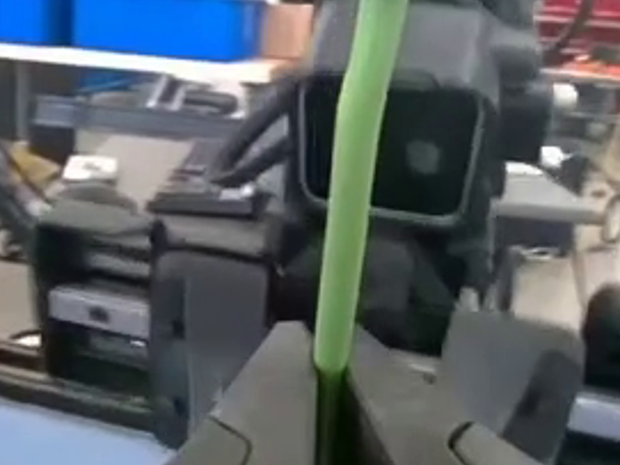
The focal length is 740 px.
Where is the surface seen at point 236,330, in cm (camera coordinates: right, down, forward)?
(-1.8, 2.4, 17.9)

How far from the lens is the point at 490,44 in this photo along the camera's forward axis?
0.185 meters

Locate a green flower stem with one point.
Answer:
(374, 115)

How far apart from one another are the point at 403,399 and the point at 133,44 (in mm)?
2338

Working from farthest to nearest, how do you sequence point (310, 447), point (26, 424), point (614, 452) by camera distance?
point (26, 424), point (614, 452), point (310, 447)

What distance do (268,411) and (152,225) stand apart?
5.31 inches

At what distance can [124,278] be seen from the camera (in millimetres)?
209

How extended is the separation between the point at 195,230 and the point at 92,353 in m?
0.055

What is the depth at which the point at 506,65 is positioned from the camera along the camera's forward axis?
183 mm

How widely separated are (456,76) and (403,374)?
0.105 m

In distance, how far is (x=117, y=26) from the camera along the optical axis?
2258 millimetres

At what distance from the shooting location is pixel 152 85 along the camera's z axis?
3826mm

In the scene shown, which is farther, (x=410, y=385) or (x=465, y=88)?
(x=465, y=88)

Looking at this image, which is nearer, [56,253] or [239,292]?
[239,292]

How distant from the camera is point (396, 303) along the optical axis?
0.639 ft

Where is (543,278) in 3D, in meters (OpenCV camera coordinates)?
(1.053, 0.209, 3.453)

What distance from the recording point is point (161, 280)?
0.193m

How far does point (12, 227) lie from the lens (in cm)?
61.7
